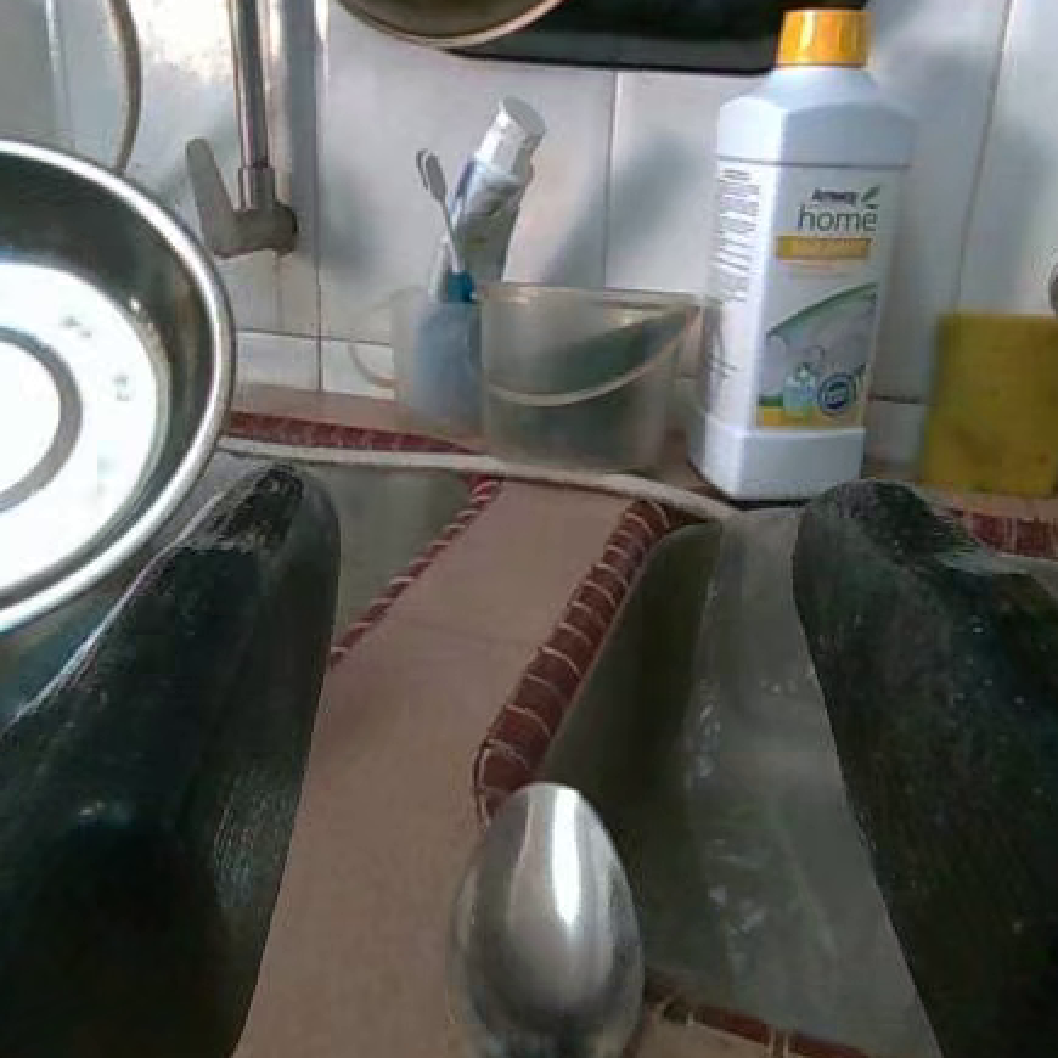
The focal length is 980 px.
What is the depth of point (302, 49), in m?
0.60
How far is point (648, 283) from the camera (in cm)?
57.2
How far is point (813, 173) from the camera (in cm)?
43.5
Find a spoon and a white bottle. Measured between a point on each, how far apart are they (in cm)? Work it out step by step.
Spoon: pixel (546, 947), depth ≈ 19.7 cm
White bottle: pixel (808, 259), depth ≈ 44.7 cm
Difference in the image plane ≈ 23.5 cm
Depth difference = 44.7 - 19.7 = 25.0 cm
Distance = √(difference in the image plane² + depth difference²) = √(23.5² + 25.0²) = 34.3 cm
